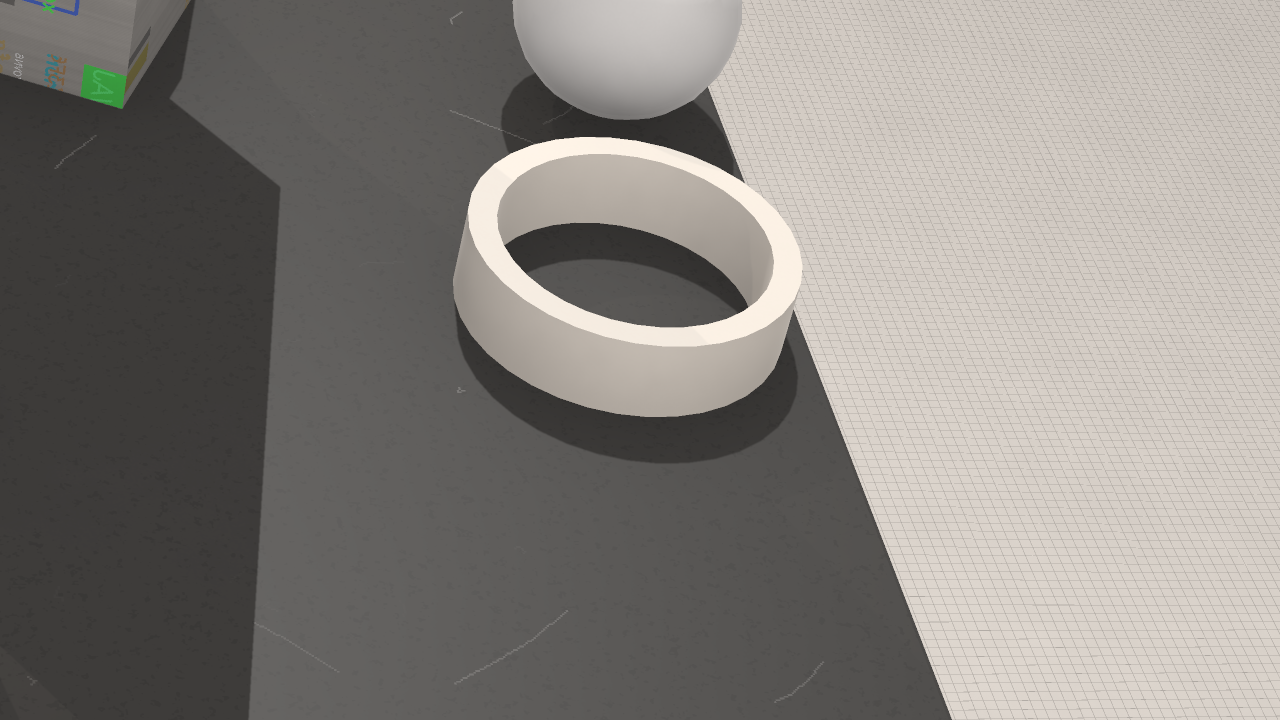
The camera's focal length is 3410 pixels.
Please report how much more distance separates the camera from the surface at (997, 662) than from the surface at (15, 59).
128.3 cm.
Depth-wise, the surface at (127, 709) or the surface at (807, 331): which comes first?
The surface at (127, 709).
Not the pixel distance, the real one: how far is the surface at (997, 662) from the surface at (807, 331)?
34.3 cm.
